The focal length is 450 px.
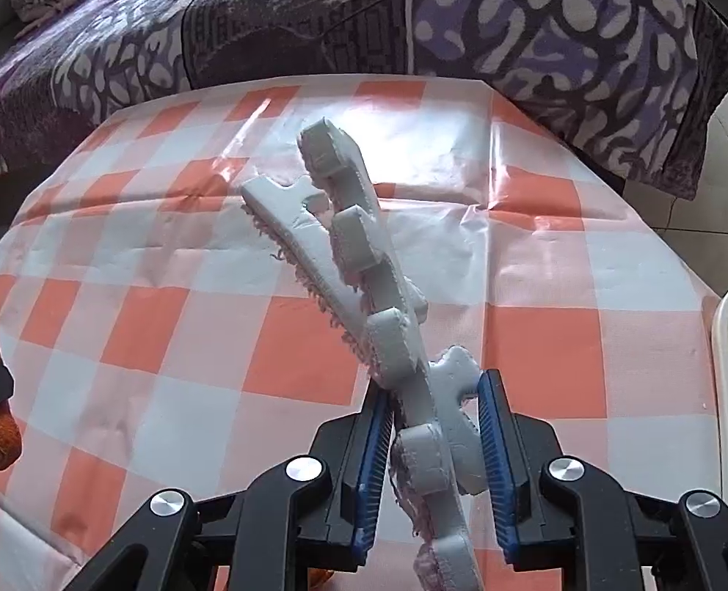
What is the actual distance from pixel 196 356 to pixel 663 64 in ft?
1.34

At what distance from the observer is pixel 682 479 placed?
0.14 meters

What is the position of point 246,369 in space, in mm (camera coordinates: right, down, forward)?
(-59, 37, 219)

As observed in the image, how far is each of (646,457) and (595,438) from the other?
0.079 feet

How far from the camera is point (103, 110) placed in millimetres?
514

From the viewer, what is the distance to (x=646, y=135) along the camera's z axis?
313mm

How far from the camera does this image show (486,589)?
13.9cm

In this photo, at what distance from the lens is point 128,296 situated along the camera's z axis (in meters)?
0.27

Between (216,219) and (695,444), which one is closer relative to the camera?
(695,444)

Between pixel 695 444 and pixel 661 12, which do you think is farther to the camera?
pixel 661 12

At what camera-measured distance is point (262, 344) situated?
22.5cm

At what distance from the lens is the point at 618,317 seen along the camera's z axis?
0.617 feet

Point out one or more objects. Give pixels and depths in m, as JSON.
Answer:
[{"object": "bed", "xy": [365, 1], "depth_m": 0.352}]

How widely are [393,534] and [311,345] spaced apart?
0.318ft

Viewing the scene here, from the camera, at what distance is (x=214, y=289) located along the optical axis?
0.25 meters

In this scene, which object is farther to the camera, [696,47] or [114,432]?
[696,47]

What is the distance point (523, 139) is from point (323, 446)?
0.906 ft

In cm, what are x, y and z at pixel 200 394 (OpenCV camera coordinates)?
(-8.4, 5.0, 21.7)
